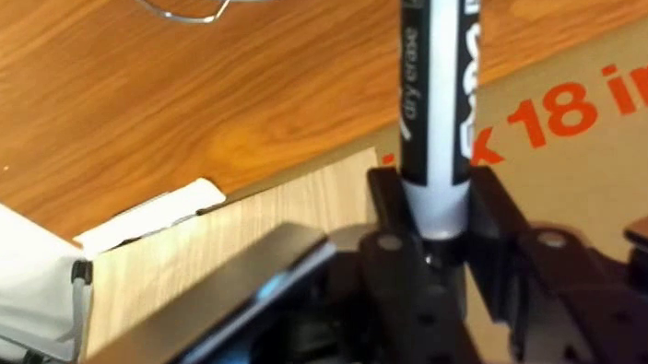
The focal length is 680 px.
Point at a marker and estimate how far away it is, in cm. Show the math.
Location: (440, 26)
Opposite edges: (402, 24), (479, 26)
Apparent size = sqrt((479 - 402)^2 + (26 - 24)^2) = 77 px
Actual size: about 1.6 cm
Depth = focal length * actual size / apparent size = 680 * 1.6 / 77 = 14.1 cm
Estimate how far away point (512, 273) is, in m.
0.134
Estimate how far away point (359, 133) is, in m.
0.389
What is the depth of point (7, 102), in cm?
36.5
